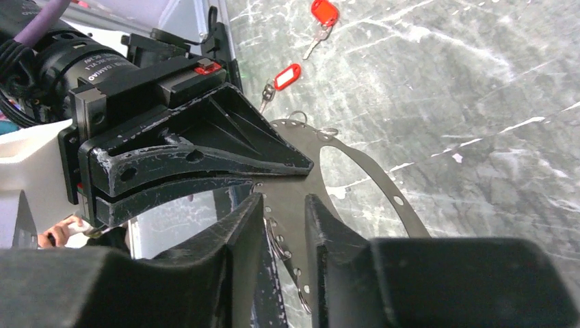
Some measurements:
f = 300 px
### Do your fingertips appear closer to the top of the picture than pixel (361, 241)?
Yes.

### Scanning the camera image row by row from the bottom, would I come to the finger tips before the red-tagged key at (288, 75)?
Yes.

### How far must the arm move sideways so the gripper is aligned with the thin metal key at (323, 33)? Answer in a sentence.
Seen from the wrist camera, the thin metal key at (323, 33) is offset from the fingertips by 3.8 cm right.

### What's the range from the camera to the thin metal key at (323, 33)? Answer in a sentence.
In this image, the depth of the thin metal key at (323, 33) is roughly 35.6 cm.

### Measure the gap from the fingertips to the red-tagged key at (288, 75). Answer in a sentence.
The red-tagged key at (288, 75) sits 27.4 cm from the gripper's fingertips.

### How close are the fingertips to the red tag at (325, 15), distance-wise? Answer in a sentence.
The distance from the fingertips to the red tag at (325, 15) is 28.2 cm.

